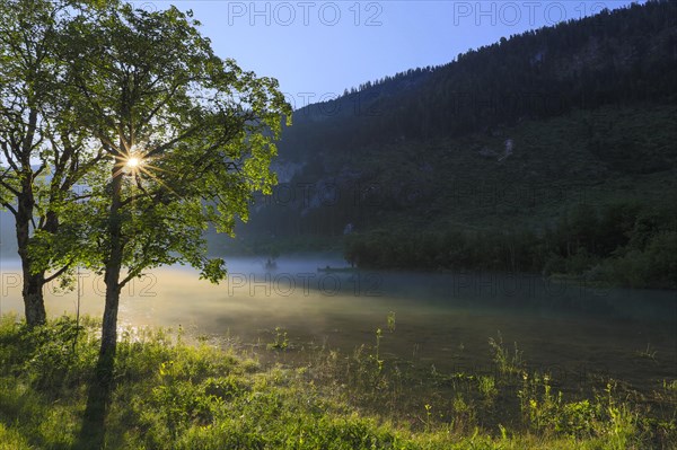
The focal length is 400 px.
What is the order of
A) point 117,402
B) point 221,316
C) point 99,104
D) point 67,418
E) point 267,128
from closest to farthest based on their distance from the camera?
1. point 67,418
2. point 117,402
3. point 99,104
4. point 267,128
5. point 221,316

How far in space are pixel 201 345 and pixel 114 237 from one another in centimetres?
786

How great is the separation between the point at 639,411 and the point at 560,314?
24.3 metres

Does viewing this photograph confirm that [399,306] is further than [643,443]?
Yes

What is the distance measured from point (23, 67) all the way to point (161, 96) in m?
4.84

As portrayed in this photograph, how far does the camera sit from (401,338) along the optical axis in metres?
23.2

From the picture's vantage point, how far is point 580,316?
32906 mm

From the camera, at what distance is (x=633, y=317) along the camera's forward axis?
3241 centimetres

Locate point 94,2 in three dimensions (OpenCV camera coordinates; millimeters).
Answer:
(-9251, -8417, 15211)

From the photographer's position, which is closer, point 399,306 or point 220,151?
point 220,151

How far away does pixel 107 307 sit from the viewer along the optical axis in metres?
14.9

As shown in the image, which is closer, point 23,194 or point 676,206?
point 23,194

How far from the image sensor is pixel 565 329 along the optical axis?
26625 mm

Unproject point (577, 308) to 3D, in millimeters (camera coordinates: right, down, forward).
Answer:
(22372, 7828, 37656)

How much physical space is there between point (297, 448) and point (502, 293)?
1875 inches

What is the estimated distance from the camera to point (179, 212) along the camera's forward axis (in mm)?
15438

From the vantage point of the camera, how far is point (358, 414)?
1133cm

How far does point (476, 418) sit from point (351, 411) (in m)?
3.61

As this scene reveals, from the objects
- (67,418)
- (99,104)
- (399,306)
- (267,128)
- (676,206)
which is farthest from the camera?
(676,206)

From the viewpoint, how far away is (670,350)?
68.2 feet

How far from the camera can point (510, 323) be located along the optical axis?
29219mm

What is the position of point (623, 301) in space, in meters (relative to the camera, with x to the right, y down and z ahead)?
(30.06, 8.09, 42.38)

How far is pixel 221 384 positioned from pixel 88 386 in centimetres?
383
